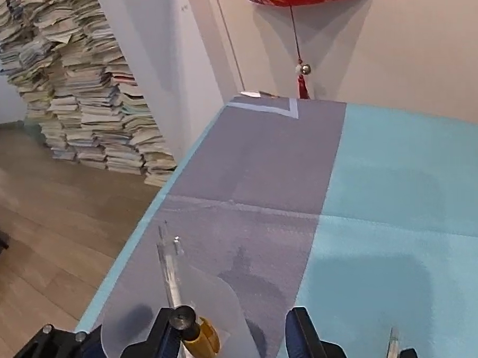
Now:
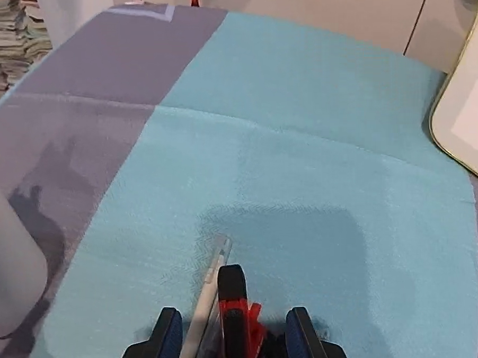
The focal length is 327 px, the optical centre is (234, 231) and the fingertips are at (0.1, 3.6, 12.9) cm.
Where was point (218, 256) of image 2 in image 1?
[394, 341]
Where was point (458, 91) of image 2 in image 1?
out of view
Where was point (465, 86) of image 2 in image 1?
out of view
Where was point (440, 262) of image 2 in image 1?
out of view
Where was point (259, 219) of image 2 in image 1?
[412, 310]
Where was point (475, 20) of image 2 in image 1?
out of view
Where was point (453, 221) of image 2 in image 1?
out of view
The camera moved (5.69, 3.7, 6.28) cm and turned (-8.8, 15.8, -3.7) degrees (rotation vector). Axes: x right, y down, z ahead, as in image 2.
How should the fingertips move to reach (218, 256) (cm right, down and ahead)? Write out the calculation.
In image 1: (394, 341)
Lens distortion: too large to triangulate
Estimated depth ~ 17.4 cm
Right of the camera = (x - centre x) * depth / focal length = (218 - 234) * 17.4 / 327 = -0.9 cm
Down from the camera = (y - centre y) * depth / focal length = (256 - 231) * 17.4 / 327 = 1.3 cm
From the fingertips = (right, down, depth) - fingertips = (-0.9, 1.3, 17.4) - (0.1, 3.6, 12.9) = (-1.0, -2.3, 4.5) cm
Between the fingers? no
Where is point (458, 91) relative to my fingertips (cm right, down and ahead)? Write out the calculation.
In image 1: out of view, so can't triangulate
Estimated depth ~ 19.1 cm
Right of the camera ~ 17.2 cm
Down from the camera ~ -10.8 cm
From the fingertips = (right, down, depth) - fingertips = (17.2, -10.8, 19.1) - (0.1, 3.6, 12.9) = (17.1, -14.4, 6.2) cm
Between the fingers? no
